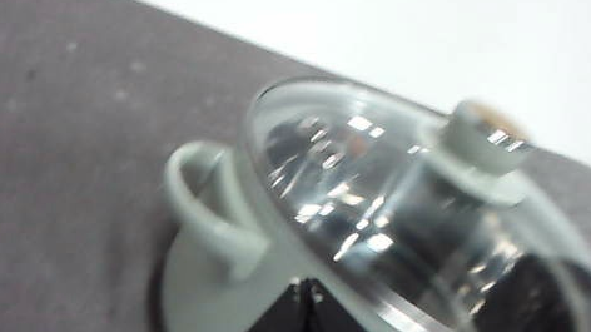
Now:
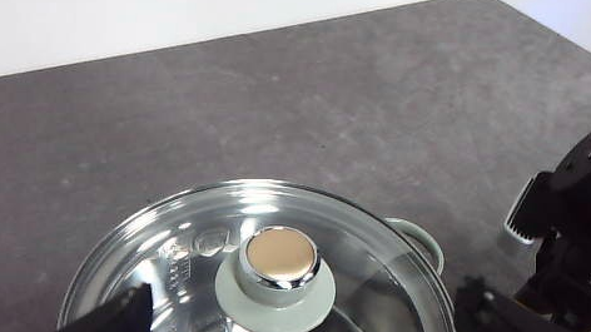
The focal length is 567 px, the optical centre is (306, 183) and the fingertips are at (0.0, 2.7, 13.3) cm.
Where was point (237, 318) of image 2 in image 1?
[433, 153]
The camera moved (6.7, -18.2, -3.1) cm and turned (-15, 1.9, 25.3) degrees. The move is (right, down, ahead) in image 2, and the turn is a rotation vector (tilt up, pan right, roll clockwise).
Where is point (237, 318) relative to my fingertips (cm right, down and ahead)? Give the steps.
Match in image 1: (433, 153)
Lens distortion: small
With the camera's turn undone = (433, 153) rotated by (15, -1.9, -25.3) degrees = (361, -48)
Parallax in y = -48 - 318 = -366 px
Pixels from centre = -48 - 183 = -231 px
Depth = (focal length · move down - pixels from centre · move ahead) / parallax = (567 · (-18.2) - (-231) · (-3.1)) / (-366) = (-10319.4 - 716.1) / (-366) = -11035.5 / (-366) = 30.2 cm
Right of the camera = (x - centre x) · depth / focal length = (237 - 306) · 30.2 / 567 = -3.7 cm
Down from the camera = (y - centre y) · depth / focal length = (318 - 183) · 30.2 / 567 = 7.2 cm
Offset = (right, down, depth) - fingertips = (-3.7, 7.2, 30.2) - (0.0, 2.7, 13.3) = (-3.7, 4.5, 16.9) cm
Is that point where the fingertips would close? no
